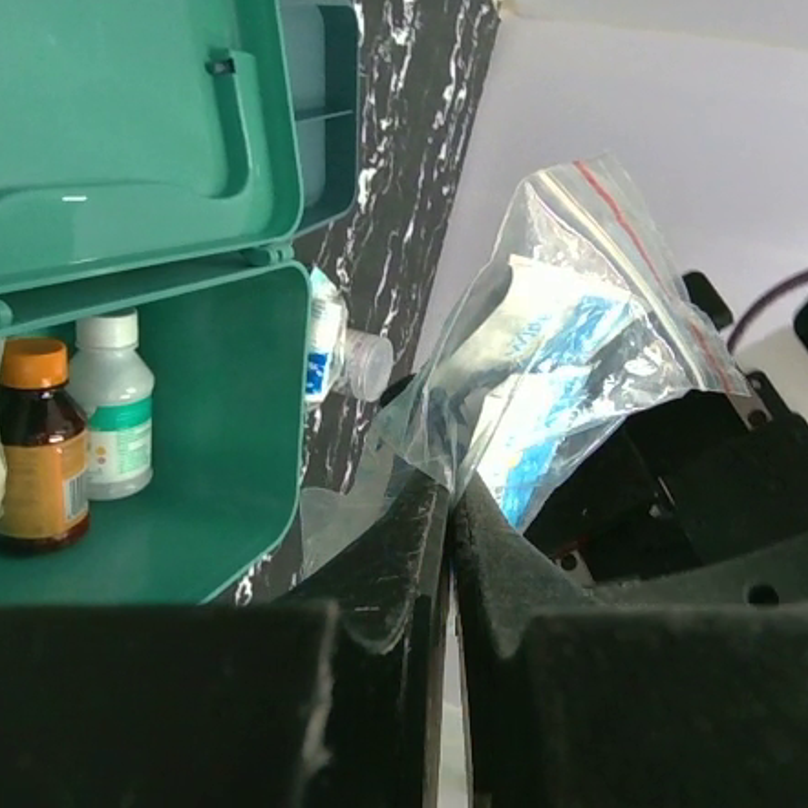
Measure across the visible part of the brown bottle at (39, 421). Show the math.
Physical span ≈ 10.1 cm
Edge pixels: (39, 339), (39, 551)
Apparent span = 551 - 339 = 212 px
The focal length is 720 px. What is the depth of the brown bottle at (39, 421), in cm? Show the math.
Depth = focal length * physical span / apparent span = 720 * 10.1 / 212 = 34.3 cm
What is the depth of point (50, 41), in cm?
24.1
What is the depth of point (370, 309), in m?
0.728
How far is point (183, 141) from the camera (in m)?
0.300
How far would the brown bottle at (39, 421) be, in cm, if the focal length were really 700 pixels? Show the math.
Depth = focal length * physical span / apparent span = 700 * 10.1 / 212 = 33.3 cm
